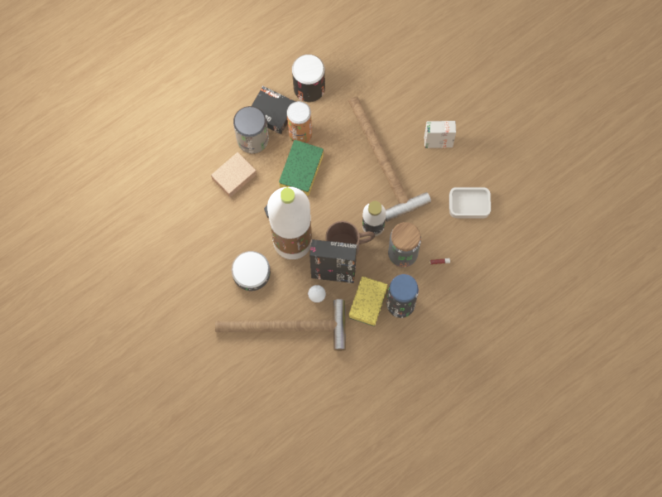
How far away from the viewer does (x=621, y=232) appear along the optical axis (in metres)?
2.85

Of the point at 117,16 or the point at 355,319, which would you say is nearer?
the point at 355,319

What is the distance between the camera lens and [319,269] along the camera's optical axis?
2745 mm

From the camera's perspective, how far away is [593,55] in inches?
117.27

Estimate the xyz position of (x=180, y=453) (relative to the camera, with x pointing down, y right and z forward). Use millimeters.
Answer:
(438, -321, 2709)

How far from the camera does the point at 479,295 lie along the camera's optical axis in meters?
2.81

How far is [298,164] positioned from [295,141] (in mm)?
57

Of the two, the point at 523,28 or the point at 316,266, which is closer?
the point at 316,266

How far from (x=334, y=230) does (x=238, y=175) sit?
0.26m

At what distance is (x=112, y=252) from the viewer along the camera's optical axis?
284.3cm

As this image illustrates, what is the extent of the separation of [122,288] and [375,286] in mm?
563

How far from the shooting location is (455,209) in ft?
9.40

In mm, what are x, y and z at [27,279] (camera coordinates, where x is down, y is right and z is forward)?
(69, -677, 2825)

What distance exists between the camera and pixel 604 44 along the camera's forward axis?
2.99m

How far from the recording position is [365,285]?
278.6 centimetres

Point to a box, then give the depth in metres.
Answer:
(439,134), 2.835 metres

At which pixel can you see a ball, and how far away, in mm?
[317, 293], 2773 mm

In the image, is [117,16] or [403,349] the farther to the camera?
[117,16]

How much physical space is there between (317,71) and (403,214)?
0.37 m
